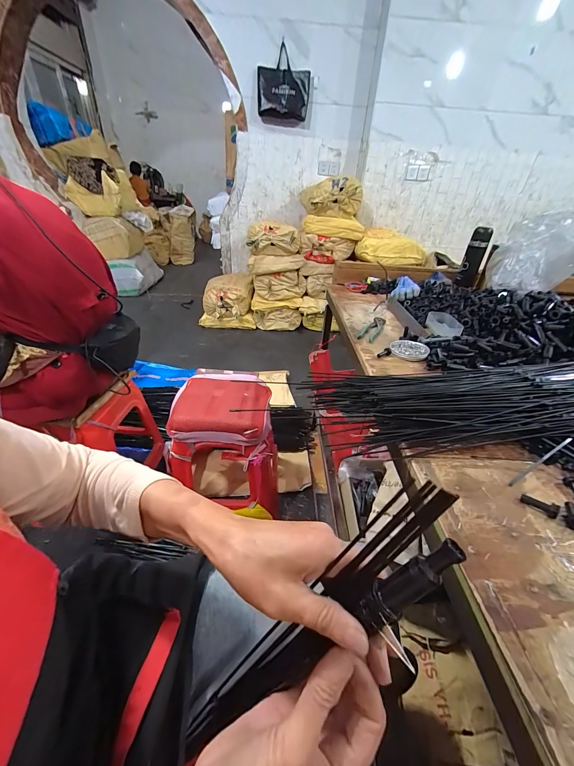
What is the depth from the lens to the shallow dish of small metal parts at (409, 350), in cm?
73.2
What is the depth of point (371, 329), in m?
0.821
